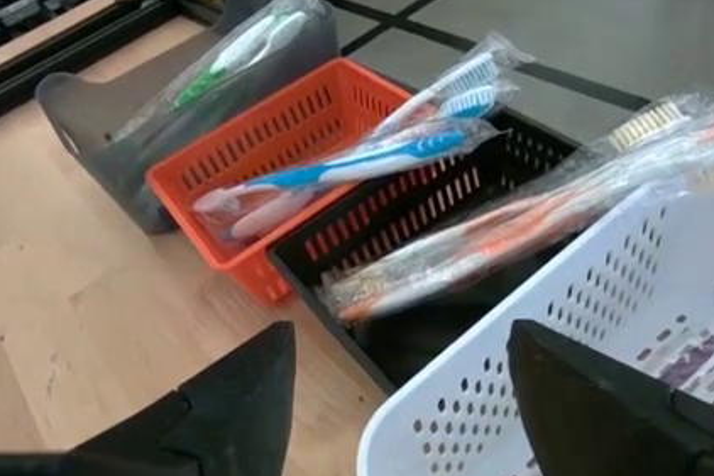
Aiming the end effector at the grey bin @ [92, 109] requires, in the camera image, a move up.
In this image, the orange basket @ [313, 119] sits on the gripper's left.
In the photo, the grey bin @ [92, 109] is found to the left of the gripper.
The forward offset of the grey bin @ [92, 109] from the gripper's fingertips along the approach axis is 0.314 m.
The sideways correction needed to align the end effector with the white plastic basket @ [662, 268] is 0.130 m right.
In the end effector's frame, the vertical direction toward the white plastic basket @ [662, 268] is down.
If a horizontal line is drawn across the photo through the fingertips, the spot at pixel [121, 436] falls below it.
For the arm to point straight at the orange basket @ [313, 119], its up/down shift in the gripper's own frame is 0.006 m up.
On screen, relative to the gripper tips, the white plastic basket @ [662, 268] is higher.
